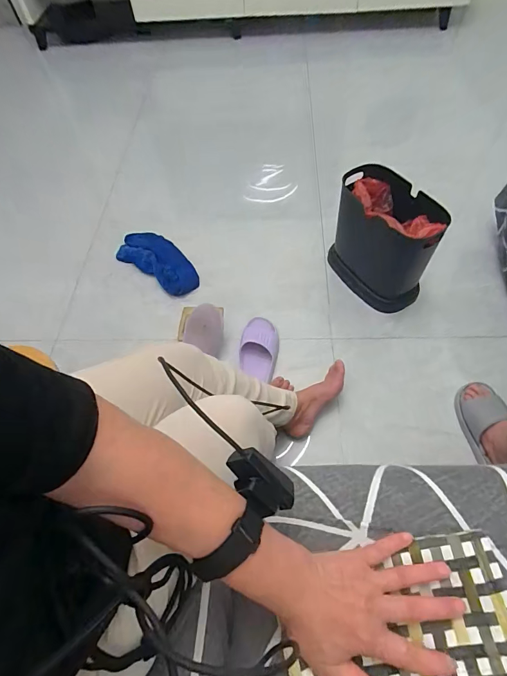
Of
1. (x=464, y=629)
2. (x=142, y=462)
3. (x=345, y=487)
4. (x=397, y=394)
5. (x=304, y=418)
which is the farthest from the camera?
(x=397, y=394)

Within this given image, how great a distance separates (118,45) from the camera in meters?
1.852

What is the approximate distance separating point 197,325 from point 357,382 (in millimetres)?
465

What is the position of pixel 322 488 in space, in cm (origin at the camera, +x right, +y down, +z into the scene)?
(8.3, 18.0, 42.9)

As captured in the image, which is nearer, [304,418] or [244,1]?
[304,418]

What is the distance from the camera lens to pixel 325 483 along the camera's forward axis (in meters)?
0.436

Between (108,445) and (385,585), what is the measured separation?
0.961 ft

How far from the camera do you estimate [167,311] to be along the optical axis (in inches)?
43.20

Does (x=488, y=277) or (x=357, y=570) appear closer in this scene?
(x=357, y=570)

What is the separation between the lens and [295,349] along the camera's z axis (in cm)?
102.7

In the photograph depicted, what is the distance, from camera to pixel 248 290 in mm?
1226

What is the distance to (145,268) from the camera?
3.891 ft

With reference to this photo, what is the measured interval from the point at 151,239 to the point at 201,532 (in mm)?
1147

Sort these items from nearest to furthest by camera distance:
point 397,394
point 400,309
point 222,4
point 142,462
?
1. point 142,462
2. point 397,394
3. point 400,309
4. point 222,4

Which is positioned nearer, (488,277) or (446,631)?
(446,631)

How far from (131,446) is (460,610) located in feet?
1.133

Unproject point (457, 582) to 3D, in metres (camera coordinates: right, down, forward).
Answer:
(0.200, 0.240, 0.347)

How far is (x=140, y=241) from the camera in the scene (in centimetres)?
126.0

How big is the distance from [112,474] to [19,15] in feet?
9.023

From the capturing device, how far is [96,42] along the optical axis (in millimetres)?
1900

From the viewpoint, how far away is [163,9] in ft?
6.295

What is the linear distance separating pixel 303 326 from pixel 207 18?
186.5 cm

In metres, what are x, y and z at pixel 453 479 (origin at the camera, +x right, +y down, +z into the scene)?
(0.239, 0.169, 0.423)
